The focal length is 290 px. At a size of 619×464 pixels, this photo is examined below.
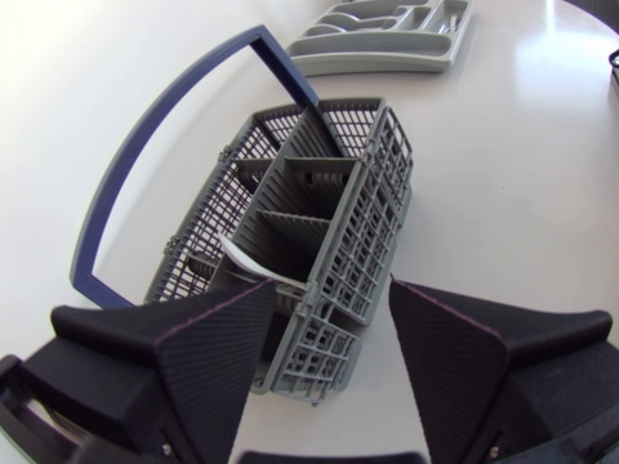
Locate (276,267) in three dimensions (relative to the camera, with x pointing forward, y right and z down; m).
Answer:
(0.242, -0.028, 0.030)

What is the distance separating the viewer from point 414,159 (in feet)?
1.016

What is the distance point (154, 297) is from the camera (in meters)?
0.230

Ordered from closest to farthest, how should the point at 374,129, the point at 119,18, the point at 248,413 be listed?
the point at 374,129 → the point at 248,413 → the point at 119,18

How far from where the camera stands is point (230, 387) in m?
0.077

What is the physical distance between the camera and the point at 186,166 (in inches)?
22.51

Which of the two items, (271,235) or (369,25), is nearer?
(271,235)

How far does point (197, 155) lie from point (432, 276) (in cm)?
51.9

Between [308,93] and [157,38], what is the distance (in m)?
0.618

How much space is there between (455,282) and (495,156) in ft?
0.487

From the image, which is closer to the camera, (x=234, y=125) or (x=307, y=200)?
(x=307, y=200)

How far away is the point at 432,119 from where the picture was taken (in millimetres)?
326

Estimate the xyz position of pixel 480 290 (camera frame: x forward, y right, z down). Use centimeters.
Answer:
(21.2, 14.2, 5.2)

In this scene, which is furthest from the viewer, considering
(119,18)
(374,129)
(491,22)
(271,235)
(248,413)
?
(119,18)

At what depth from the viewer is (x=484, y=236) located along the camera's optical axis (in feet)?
0.760

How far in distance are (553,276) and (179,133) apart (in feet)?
2.610

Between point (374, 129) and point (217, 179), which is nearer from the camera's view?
point (374, 129)

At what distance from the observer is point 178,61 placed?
61.1cm

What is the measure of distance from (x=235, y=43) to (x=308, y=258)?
7.56 inches

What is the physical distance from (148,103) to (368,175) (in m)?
0.648

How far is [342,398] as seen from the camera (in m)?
0.223

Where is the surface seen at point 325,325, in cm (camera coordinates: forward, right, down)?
(17.6, 0.9, 5.8)

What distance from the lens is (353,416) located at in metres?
0.211
